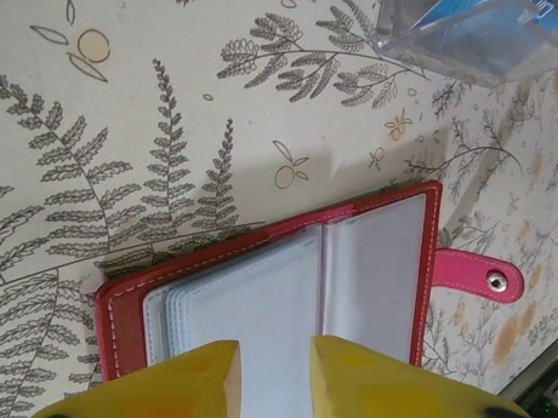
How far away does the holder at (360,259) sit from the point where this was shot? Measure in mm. I'd estimate 187 millimeters.
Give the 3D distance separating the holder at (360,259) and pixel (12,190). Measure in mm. Around 127 millimeters.
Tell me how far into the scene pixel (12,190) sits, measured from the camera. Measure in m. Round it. It's 0.10 meters away.
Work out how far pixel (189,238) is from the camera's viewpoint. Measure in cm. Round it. I'd estimate 14 centimeters.
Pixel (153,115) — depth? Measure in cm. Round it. The depth is 12 centimeters.
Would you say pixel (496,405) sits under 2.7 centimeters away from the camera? Nope
